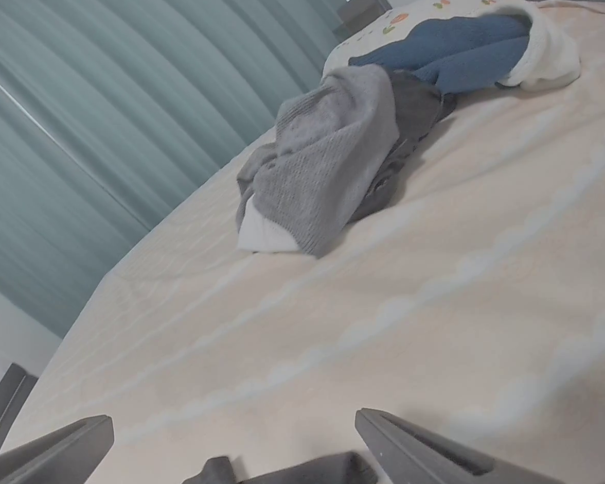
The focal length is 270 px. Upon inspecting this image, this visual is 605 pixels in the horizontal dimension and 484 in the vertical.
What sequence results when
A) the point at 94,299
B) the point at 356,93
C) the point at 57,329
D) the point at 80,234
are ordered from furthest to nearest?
the point at 57,329
the point at 80,234
the point at 94,299
the point at 356,93

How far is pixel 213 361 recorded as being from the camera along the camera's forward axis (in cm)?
21.0

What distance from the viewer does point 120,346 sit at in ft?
1.169

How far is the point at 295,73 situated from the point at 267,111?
0.834 feet

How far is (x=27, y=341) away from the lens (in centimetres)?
138.7

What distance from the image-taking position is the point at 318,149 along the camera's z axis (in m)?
0.217

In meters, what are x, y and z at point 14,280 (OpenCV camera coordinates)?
(-2.311, 0.224, 1.336)

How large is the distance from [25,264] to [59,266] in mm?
342

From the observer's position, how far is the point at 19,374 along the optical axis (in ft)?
3.892

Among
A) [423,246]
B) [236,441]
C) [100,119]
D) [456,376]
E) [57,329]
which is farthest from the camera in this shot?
[57,329]

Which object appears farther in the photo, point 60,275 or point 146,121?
point 60,275

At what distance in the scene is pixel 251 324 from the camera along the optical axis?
0.223 meters

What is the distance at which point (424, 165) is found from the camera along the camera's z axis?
0.260 metres

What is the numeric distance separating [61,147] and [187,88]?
839mm

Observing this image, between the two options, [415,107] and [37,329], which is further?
[37,329]

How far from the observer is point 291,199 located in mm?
229

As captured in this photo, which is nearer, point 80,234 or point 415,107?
point 415,107

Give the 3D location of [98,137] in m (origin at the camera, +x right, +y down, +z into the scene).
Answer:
(-1.101, -0.647, 1.192)

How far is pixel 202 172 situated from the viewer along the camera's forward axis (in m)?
1.442

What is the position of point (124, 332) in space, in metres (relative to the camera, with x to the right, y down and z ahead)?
(-0.316, 0.159, 0.389)

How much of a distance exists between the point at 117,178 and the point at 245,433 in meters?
1.662

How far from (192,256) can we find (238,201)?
5.98 inches

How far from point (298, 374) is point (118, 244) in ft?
5.921
